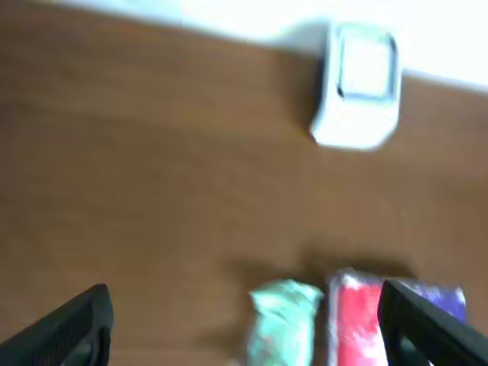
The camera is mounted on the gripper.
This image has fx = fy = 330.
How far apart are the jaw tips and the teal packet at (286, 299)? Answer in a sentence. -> From the fingertips, the distance to the teal packet at (286, 299) comes to 20.6 cm.
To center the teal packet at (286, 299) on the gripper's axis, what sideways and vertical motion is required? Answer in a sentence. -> To line the gripper up with the teal packet at (286, 299) in its own frame, it should move 3.4 cm to the right and 14.5 cm down.
